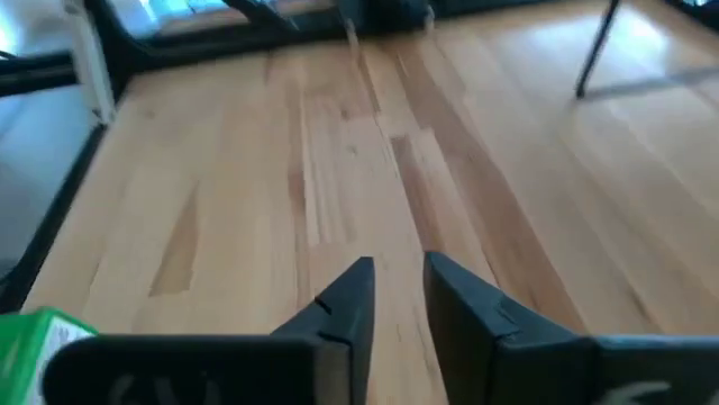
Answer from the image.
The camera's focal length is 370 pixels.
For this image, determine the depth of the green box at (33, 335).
13.3 cm.

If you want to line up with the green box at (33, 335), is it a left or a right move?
Left.

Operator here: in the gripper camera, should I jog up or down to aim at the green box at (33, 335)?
Down.

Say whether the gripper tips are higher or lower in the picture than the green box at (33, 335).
Higher.

